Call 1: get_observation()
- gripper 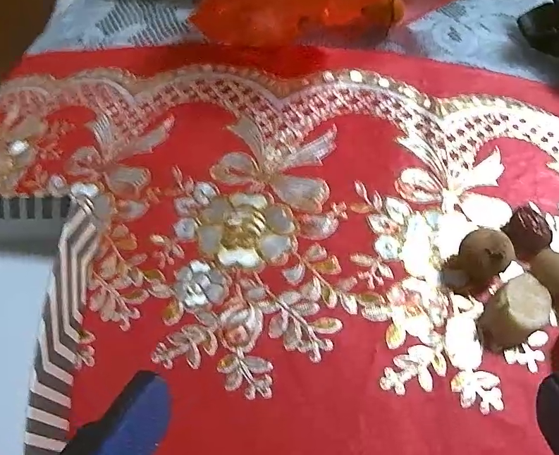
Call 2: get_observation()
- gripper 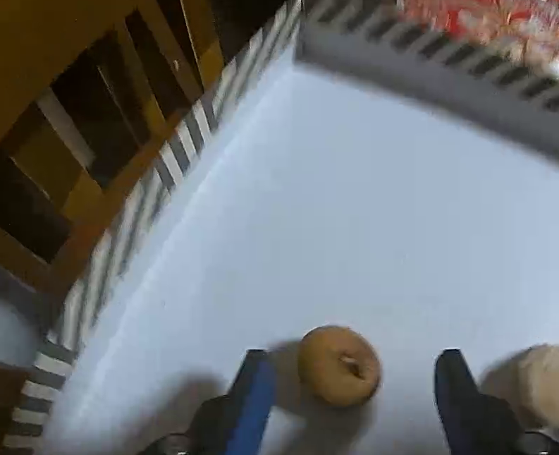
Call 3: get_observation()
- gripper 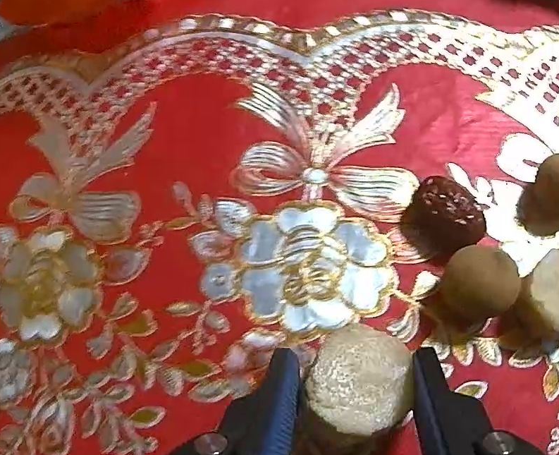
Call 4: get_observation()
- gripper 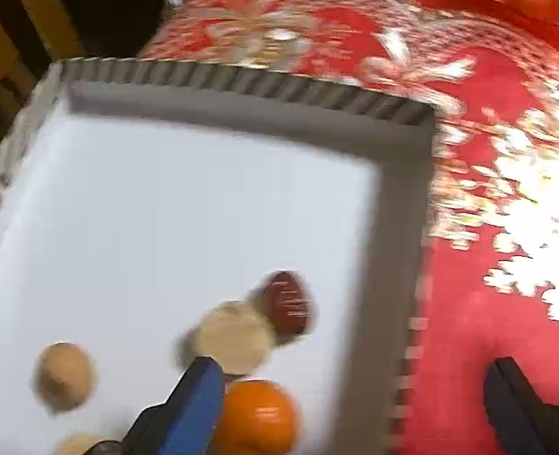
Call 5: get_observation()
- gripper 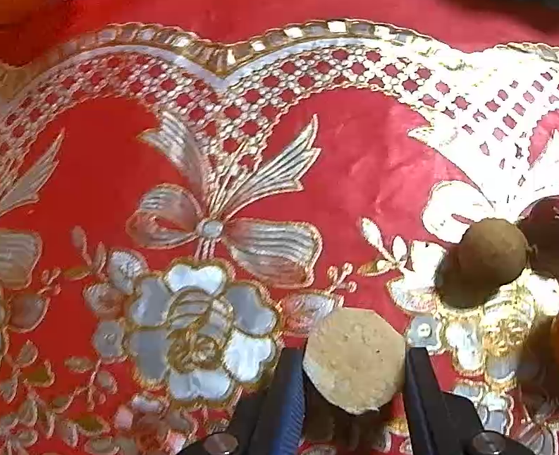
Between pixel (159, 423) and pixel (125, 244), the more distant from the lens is pixel (125, 244).
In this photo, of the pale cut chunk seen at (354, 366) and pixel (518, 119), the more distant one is pixel (518, 119).
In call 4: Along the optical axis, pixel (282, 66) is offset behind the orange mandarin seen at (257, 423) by 11.6 centimeters.
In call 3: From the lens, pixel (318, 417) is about 10.4 centimeters away.
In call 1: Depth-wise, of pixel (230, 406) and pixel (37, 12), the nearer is pixel (230, 406).
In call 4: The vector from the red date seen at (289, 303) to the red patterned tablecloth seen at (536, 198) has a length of 14.9 centimeters.
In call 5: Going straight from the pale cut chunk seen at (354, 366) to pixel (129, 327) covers 7.7 centimeters.
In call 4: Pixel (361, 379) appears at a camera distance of 17.3 centimeters.
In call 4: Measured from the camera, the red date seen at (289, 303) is 17.7 centimeters away.
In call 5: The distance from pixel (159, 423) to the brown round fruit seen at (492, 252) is 12.1 centimeters.
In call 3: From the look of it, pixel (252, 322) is 14.1 centimeters from the camera.
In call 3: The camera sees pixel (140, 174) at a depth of 17.0 centimeters.
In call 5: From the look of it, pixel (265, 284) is 14.3 centimeters from the camera.
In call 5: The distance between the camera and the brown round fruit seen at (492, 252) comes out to 12.3 centimeters.
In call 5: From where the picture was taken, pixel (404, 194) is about 15.2 centimeters away.
